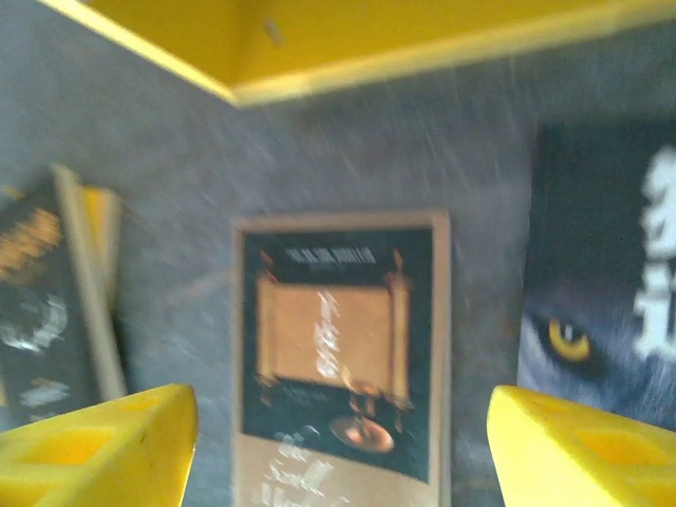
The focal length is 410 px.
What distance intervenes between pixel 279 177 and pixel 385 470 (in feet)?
0.641

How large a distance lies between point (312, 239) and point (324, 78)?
0.346ft

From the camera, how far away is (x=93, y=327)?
1.060ft

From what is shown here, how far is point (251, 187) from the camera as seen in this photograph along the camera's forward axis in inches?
11.67

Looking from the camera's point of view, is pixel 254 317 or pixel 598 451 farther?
pixel 254 317

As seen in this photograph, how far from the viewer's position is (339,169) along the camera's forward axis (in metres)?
0.268

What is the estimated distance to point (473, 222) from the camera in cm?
23.3

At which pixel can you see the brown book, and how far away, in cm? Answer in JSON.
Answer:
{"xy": [338, 349], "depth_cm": 24.9}

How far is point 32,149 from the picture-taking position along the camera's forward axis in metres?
0.407

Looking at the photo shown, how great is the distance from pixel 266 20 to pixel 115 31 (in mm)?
106

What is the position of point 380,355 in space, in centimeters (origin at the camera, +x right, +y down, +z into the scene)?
(2.2, 6.0, 23.7)

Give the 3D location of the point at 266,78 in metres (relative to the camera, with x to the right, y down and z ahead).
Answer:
(-0.051, -0.116, 0.279)

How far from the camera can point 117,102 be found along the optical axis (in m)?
0.356

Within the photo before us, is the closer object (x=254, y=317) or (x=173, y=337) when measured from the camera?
(x=254, y=317)

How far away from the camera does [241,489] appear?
0.921 feet

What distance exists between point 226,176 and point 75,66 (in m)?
0.215

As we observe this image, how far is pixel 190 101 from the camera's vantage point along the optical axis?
1.056 feet

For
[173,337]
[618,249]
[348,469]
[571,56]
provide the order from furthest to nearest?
1. [173,337]
2. [348,469]
3. [571,56]
4. [618,249]
